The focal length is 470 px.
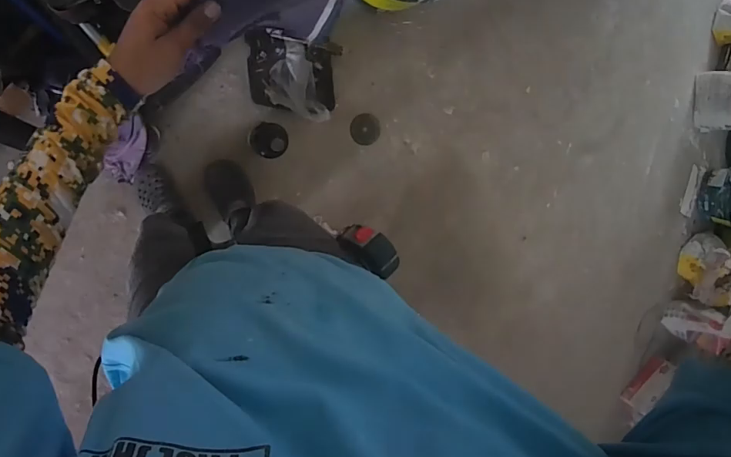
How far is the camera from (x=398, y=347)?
1.076 feet

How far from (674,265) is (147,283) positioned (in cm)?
239.0

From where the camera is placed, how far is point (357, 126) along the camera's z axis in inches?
56.17

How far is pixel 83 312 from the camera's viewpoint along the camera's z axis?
1.293 m

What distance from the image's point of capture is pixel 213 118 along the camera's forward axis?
128.6 cm

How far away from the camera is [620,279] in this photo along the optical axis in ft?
6.412

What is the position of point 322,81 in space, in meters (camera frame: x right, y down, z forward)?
(-0.120, -0.419, 1.302)

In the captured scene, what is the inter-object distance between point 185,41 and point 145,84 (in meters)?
0.048

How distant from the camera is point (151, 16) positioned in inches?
12.75

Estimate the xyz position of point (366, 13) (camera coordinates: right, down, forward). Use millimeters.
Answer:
(18, -636, 1307)

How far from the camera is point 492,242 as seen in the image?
5.416 feet

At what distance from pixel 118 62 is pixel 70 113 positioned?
58mm

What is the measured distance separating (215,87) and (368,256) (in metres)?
0.885

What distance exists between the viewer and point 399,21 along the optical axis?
53.58 inches

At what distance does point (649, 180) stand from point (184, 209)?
194.7cm

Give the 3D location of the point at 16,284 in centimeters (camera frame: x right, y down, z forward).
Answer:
(-24.8, 5.0, 27.2)

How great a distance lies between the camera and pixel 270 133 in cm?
112.4
